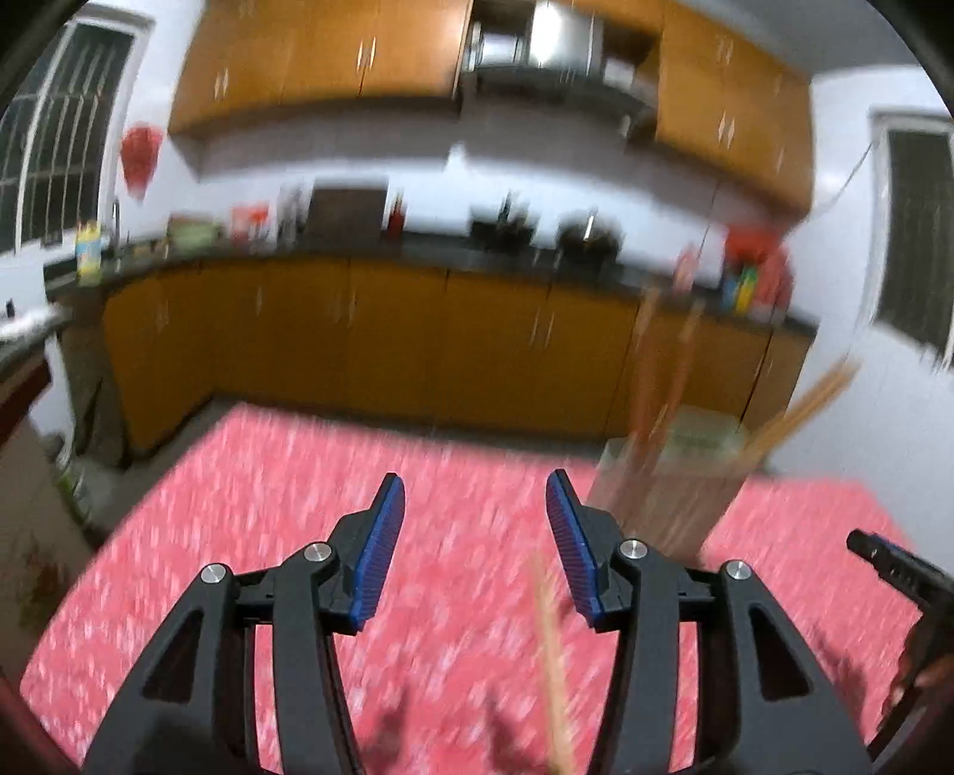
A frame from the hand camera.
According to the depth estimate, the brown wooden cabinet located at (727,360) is 1431mm from the camera.
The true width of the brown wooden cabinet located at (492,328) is 359mm.
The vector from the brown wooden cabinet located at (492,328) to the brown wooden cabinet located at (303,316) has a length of 767mm.
